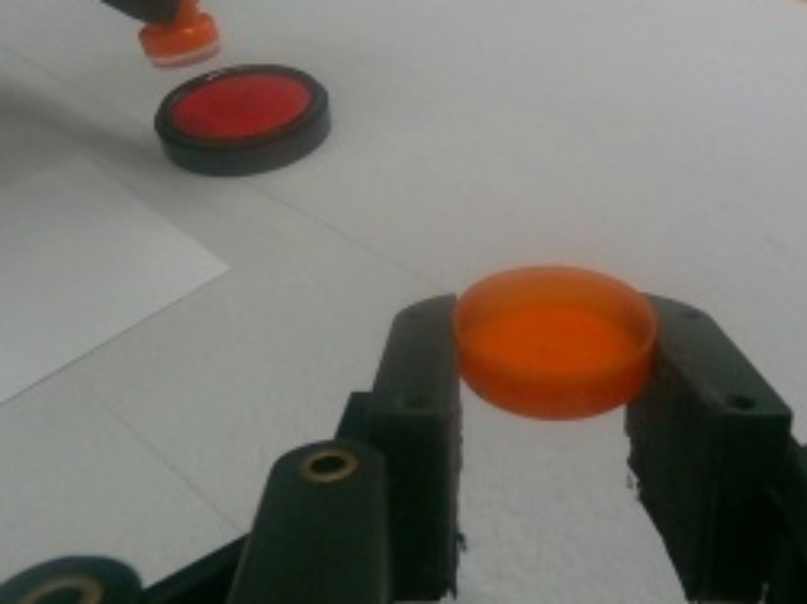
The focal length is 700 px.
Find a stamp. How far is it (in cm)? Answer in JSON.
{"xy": [181, 36], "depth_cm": 23.3}
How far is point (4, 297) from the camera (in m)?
0.220
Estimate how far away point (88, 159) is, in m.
0.277
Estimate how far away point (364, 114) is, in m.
0.298
